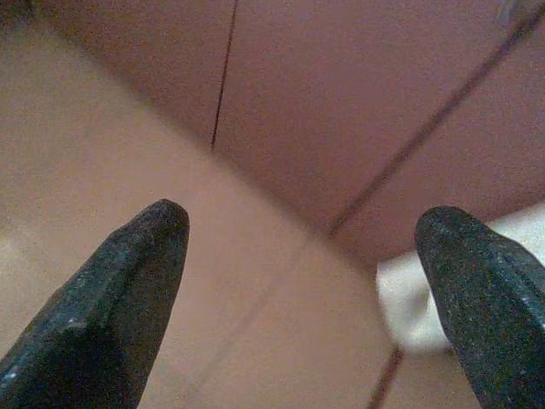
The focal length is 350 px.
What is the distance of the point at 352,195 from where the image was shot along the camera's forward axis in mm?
669

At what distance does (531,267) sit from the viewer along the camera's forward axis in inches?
2.57

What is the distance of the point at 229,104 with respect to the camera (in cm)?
70.6

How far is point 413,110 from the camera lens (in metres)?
0.466

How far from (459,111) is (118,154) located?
728 mm

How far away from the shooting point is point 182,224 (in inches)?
3.70

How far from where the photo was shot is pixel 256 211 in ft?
2.827

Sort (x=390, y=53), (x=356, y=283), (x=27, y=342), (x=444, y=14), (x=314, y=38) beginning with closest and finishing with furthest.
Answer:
(x=27, y=342)
(x=444, y=14)
(x=390, y=53)
(x=314, y=38)
(x=356, y=283)

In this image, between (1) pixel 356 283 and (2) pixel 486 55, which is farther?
(1) pixel 356 283

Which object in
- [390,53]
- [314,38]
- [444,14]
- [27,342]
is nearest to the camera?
[27,342]

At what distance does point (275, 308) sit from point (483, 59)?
23.17 inches

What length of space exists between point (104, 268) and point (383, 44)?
452 millimetres

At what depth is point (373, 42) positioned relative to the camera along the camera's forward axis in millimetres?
434

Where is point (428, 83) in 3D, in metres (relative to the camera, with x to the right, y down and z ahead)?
(0.192, -0.149, 0.428)

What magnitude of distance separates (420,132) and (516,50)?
0.148 m

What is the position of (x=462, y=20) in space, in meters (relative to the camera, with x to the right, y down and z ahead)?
(0.198, -0.191, 0.362)

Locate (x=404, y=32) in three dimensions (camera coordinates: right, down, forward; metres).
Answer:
(0.154, -0.200, 0.405)

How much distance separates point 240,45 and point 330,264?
52.1 cm

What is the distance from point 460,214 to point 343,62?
17.43 inches

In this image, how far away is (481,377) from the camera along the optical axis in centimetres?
7.2

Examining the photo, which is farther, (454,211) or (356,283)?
(356,283)

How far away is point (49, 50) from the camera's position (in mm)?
947

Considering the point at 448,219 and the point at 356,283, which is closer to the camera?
the point at 448,219
